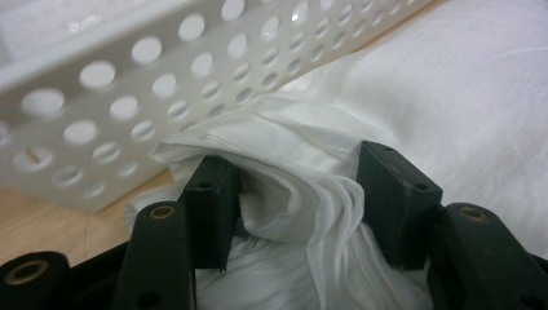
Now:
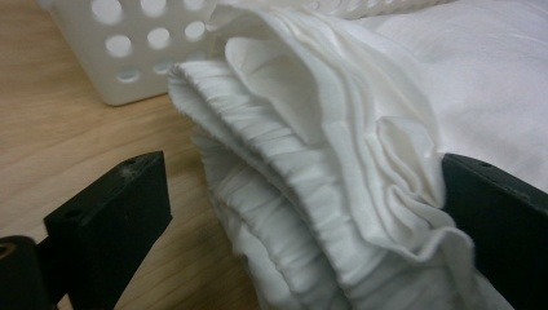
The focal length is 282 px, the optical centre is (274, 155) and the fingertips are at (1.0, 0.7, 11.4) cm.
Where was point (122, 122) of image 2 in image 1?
[106, 227]
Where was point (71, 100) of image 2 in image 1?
[54, 216]
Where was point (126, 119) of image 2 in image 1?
[109, 223]
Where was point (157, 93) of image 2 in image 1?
[132, 188]
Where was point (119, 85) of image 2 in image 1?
[89, 200]
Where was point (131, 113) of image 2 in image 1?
[113, 215]
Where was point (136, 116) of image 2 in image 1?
[118, 218]
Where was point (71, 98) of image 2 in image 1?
[54, 214]
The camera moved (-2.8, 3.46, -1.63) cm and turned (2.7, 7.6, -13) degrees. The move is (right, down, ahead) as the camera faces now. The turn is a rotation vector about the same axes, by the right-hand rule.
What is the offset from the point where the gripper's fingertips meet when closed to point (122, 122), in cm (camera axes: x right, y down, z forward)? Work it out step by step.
Same point in image 1: (106, 227)
Lens distortion: small
Without the rotation = (106, 227) rotated by (-2.7, -7.6, 13) degrees = (33, 200)
Parallax in x = 33 - 122 = -89 px
Pixels from centre = 33 - 274 = -241 px
Depth = (focal length · move right - pixels from centre · move ahead) / parallax = (282 · (-2.8) - (-241) · (-1.63)) / (-89) = (-789.6 - 392.83) / (-89) = -1182.43 / (-89) = 13.3 cm
Right of the camera = (x - centre x) · depth / focal length = (122 - 274) · 13.3 / 282 = -7.2 cm
Down from the camera = (y - centre y) · depth / focal length = (122 - 155) · 13.3 / 282 = -1.6 cm
Offset = (right, down, depth) - fingertips = (-7.2, -1.6, 13.3) - (1.0, 0.7, 11.4) = (-8.2, -2.3, 1.9) cm
Between the fingers? no
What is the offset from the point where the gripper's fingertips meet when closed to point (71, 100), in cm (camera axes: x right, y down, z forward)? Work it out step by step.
Same point in image 1: (54, 216)
Lens distortion: small
Without the rotation = (54, 216) rotated by (-2.7, -7.6, 13) degrees = (-27, 176)
Parallax in x = -27 - 71 = -98 px
Pixels from centre = -27 - 274 = -301 px
Depth = (focal length · move right - pixels from centre · move ahead) / parallax = (282 · (-2.8) - (-301) · (-1.63)) / (-98) = (-789.6 - 490.63) / (-98) = -1280.23 / (-98) = 13.1 cm
Right of the camera = (x - centre x) · depth / focal length = (71 - 274) · 13.1 / 282 = -9.4 cm
Down from the camera = (y - centre y) · depth / focal length = (100 - 155) · 13.1 / 282 = -2.6 cm
Offset = (right, down, depth) - fingertips = (-9.4, -2.6, 13.1) - (1.0, 0.7, 11.4) = (-10.4, -3.3, 1.7) cm
Between the fingers? no
